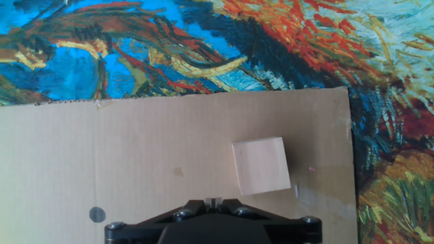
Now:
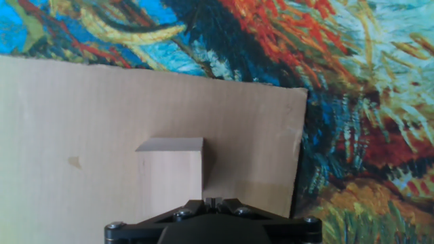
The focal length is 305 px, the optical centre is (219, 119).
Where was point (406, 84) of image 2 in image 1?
[421, 70]
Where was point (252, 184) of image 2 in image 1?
[319, 168]
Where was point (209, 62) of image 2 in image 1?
[268, 79]
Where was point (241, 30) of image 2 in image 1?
[288, 52]
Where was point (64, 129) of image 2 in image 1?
[168, 147]
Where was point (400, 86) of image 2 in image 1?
[417, 73]
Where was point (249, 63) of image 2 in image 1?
[299, 75]
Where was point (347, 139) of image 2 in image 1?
[386, 121]
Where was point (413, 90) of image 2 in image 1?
[428, 74]
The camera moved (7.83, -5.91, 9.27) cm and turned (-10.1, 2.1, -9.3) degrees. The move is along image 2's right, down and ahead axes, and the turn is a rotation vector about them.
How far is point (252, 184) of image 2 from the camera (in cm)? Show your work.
In image 1: (319, 168)
Lens distortion: small
Without the rotation = (319, 168) rotated by (10.1, -2.1, 9.3) degrees = (301, 128)
Disparity in y = 128 - 184 = -56 px
Pixels from centre = 128 - 119 = 9 px
Depth = (focal length * move down - pixels from centre * move ahead) / disparity = (305 * (-5.91) - 9 * 9.27) / (-56) = (-1802.55 - 83.43) / (-56) = -1885.98 / (-56) = 33.7 cm
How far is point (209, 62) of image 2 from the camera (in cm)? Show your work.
In image 1: (268, 79)
Lens distortion: small
Without the rotation = (268, 79) rotated by (10.1, -2.1, 9.3) degrees = (269, 31)
Disparity in x = 269 - 209 = 60 px
Pixels from centre = 269 - 219 = 50 px
Depth = (focal length * move right - pixels from centre * move ahead) / disparity = (305 * 7.83 - 50 * 9.27) / 60 = (2388.15 - 463.5) / 60 = 1924.65 / 60 = 32.1 cm
